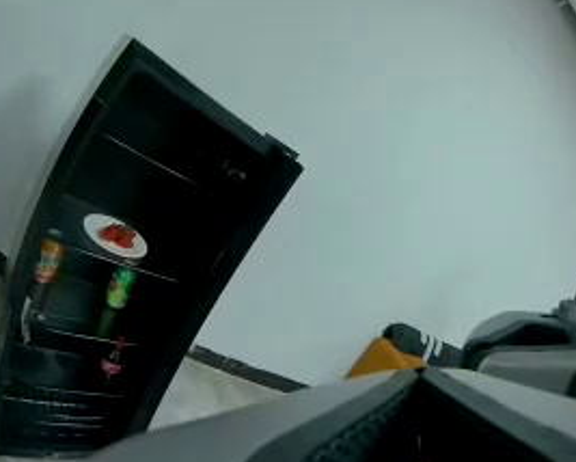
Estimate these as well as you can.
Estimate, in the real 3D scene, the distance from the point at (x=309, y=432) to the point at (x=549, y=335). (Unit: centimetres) 22.1
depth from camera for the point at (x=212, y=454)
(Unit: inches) 2.8
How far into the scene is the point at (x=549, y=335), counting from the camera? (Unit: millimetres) 187
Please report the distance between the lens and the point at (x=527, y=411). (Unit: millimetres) 62
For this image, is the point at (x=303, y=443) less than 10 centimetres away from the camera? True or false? true
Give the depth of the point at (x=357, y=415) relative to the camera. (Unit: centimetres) 8.3
